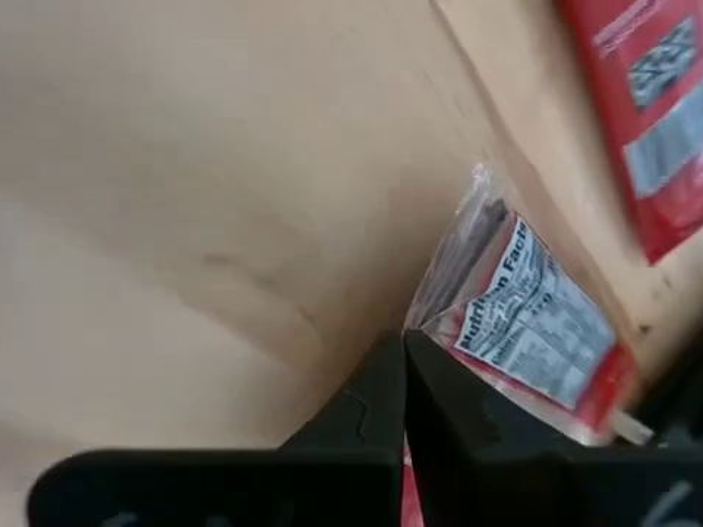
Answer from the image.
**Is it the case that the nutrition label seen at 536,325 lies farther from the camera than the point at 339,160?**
Yep.

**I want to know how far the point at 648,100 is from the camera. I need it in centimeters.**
14.7 centimeters.

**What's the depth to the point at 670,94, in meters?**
0.149 meters.

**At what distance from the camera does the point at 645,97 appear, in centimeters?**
14.6 centimeters.

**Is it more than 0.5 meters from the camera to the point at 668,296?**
Nope.

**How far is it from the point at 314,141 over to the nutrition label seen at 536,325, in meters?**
0.098 meters.

